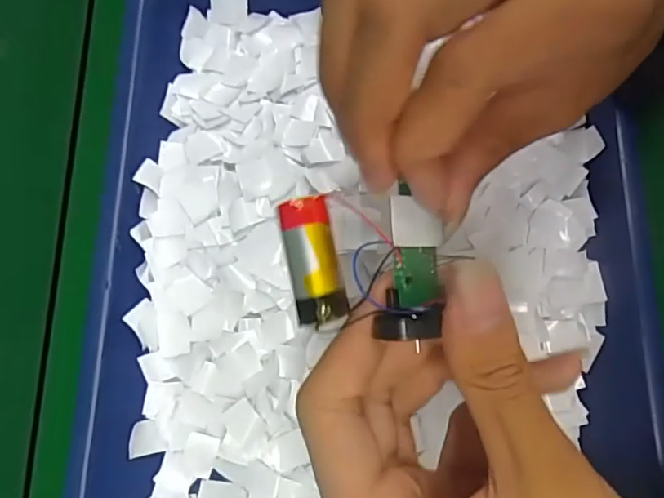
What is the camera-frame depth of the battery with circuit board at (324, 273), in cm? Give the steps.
Opposite edges: (282, 242), (442, 242)
Real size parallel to the image plane ≈ 4.6 cm
Apparent size = 442 - 282 = 160 px
Focal length ≈ 530 px
Depth = focal length * real size / apparent size = 530 * 4.6 / 160 = 15.2 cm
